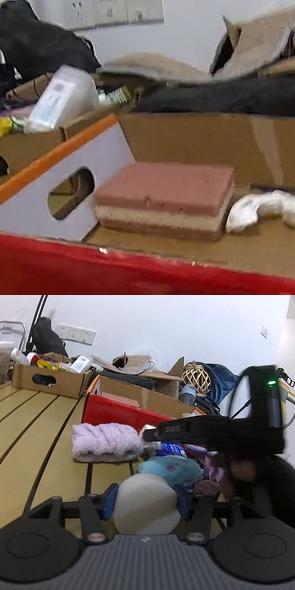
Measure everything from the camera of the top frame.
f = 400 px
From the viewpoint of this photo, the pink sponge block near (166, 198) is 29.8 cm away.
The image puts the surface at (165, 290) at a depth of 16.0 cm.
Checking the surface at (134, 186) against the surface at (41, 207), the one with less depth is the surface at (41, 207).
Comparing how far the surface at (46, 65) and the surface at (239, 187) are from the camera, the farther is the surface at (46, 65).
